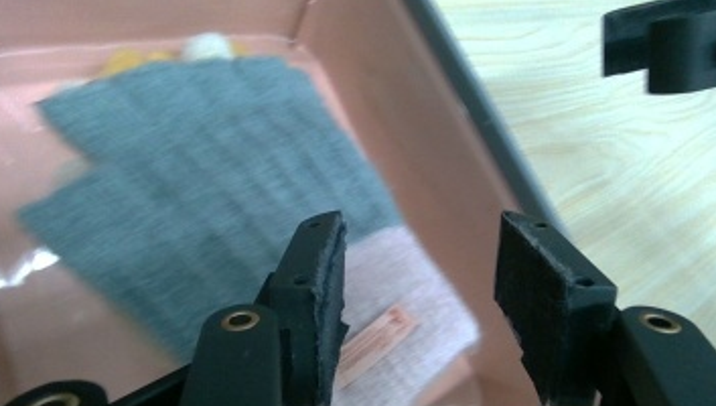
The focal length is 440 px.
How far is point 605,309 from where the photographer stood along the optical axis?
68 millimetres

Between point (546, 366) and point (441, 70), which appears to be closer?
point (546, 366)

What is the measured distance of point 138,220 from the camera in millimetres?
162

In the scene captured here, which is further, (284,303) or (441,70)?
(441,70)

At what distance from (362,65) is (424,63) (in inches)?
1.98

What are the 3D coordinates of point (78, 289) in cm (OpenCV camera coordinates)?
(-11.1, 3.4, 17.9)

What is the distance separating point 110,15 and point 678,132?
472mm

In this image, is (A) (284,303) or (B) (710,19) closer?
(A) (284,303)

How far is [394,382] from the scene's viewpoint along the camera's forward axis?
0.422 feet

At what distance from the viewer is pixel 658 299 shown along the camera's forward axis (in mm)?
303

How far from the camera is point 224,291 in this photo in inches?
6.00

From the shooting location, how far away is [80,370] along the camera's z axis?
16.9 cm

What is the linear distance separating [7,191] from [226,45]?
0.364ft

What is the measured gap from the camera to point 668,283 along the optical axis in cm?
31.5

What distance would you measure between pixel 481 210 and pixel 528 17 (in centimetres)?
28.2

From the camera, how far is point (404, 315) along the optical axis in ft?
0.456

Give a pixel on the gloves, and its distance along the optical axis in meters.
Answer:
(207, 179), 0.165 meters

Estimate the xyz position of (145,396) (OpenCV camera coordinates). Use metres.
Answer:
(-0.030, 0.027, 0.063)
